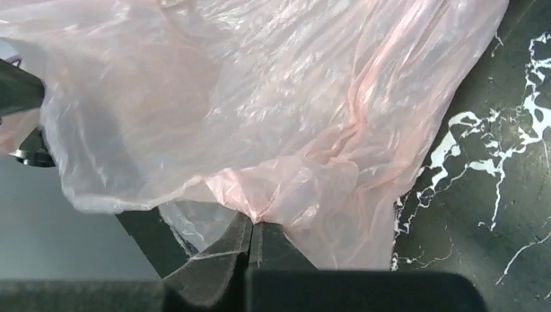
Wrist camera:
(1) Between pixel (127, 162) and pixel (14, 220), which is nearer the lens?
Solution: pixel (127, 162)
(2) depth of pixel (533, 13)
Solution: 0.285 m
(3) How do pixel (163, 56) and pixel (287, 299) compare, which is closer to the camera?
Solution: pixel (287, 299)
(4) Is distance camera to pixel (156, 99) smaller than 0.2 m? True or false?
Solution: false
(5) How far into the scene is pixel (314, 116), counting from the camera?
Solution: 0.301 m
